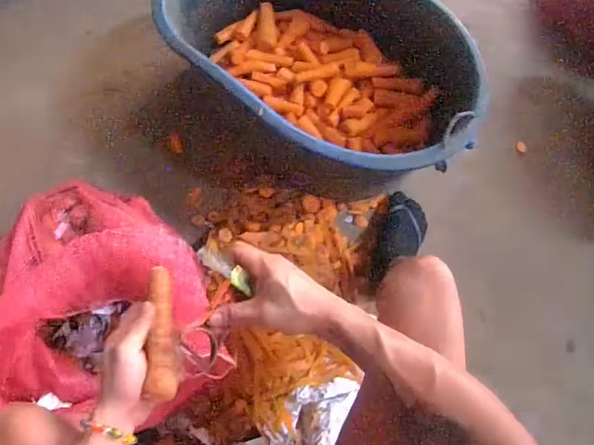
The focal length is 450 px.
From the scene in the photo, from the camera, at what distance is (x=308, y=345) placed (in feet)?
2.596

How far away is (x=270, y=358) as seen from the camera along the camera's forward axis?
0.744 meters

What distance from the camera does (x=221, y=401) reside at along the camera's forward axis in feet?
2.525

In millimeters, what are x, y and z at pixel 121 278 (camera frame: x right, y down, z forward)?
(-283, 88, 688)

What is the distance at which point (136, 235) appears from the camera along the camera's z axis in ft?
2.326

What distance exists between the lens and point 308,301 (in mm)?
452

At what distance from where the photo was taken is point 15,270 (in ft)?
2.147

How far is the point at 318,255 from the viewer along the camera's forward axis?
37.13 inches

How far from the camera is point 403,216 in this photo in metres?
0.979

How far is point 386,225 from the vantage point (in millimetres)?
978
